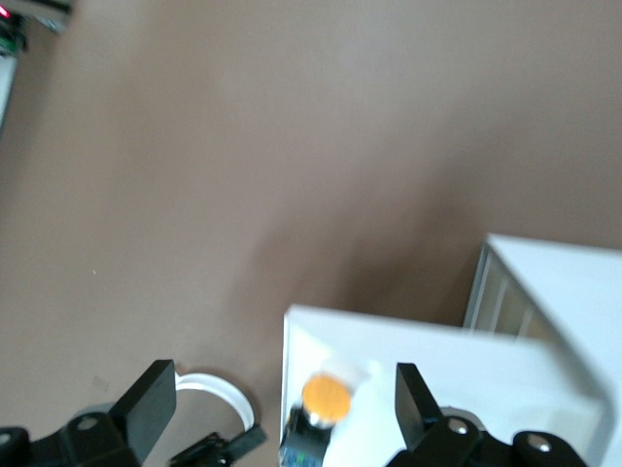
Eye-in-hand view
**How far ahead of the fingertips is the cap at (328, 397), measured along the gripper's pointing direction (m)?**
0.117 m

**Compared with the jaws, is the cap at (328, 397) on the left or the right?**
right

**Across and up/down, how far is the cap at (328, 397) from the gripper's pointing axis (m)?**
right 0.024 m, down 0.080 m

